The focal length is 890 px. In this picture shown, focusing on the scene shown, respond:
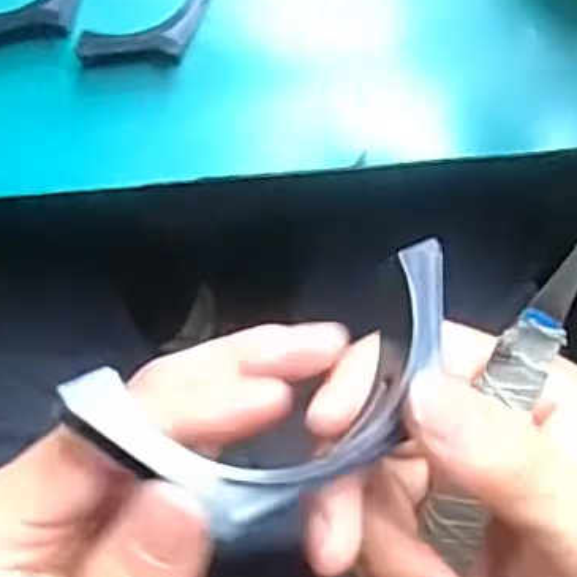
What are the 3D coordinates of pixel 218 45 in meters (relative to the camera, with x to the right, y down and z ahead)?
(-0.031, -0.111, 0.399)

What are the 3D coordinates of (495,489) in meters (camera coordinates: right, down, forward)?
(0.044, 0.042, 0.189)

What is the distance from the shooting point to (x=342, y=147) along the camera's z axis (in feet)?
1.309

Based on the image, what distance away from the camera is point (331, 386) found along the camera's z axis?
0.214 m

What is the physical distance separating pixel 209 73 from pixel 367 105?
7.3 centimetres

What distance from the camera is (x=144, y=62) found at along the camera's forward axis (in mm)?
387

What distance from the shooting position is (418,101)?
0.399 m

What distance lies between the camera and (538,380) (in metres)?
0.219

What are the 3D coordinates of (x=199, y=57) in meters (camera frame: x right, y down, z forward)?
(-0.040, -0.105, 0.398)

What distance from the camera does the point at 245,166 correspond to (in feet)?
1.320

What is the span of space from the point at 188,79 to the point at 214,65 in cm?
1.3

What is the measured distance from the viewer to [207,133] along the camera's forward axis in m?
0.400

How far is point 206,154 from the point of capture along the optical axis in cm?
40.0

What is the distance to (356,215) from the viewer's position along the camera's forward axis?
57.4cm
